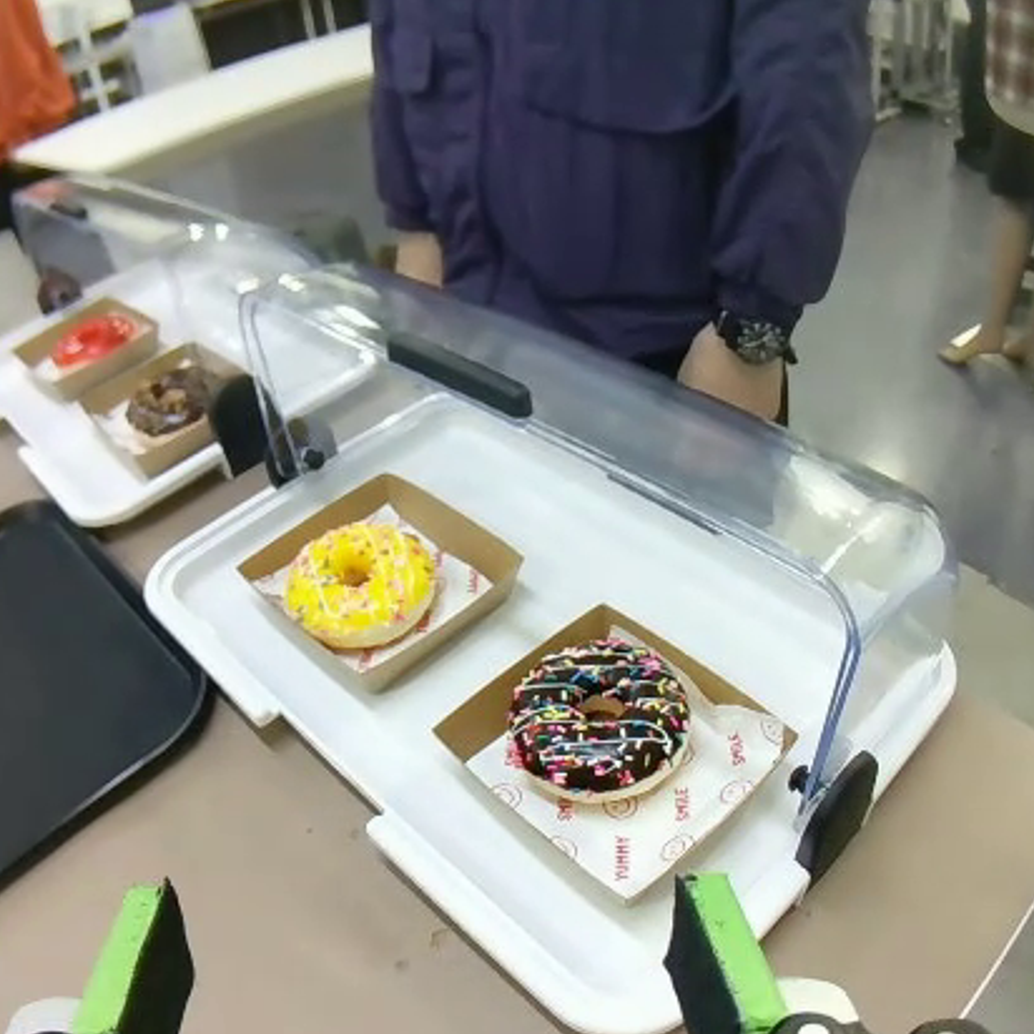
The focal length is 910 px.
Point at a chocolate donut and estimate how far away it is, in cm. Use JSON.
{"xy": [598, 714], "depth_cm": 45.8}
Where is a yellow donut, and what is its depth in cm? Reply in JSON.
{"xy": [360, 593], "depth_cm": 54.8}
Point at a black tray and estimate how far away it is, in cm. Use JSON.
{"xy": [1, 693], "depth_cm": 57.0}
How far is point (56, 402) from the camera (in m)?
0.837
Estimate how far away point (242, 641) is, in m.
0.568
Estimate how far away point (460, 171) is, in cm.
76.2
